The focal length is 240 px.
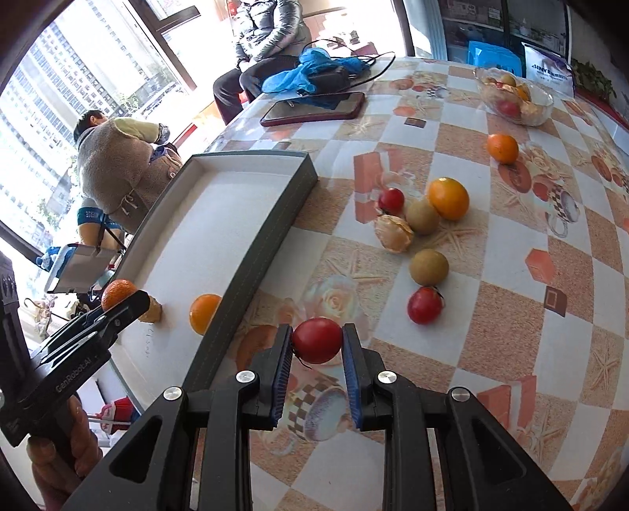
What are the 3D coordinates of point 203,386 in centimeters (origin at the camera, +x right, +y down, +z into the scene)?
(-9.5, 9.8, 16.8)

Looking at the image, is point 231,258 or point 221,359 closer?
point 221,359

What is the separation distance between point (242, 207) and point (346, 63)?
0.332 meters

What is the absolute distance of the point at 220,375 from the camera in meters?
0.180

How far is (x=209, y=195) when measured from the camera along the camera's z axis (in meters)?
0.286

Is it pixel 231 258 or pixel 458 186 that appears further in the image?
pixel 231 258

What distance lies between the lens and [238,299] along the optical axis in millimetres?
186

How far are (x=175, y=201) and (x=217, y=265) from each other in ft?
0.518

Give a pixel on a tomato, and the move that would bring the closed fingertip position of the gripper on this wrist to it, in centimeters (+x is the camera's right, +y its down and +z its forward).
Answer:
[317,340], offset (-0.1, -0.3, -1.9)

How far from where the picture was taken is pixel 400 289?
167mm

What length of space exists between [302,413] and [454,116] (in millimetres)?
358

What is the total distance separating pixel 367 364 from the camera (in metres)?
0.089

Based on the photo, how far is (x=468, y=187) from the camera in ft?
0.601

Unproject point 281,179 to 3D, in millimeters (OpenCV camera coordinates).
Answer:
(-40, -98, 254)

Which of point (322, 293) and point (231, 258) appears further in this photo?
point (231, 258)

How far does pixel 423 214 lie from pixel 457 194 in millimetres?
32

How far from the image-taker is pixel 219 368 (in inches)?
7.21

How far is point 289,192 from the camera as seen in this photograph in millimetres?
201
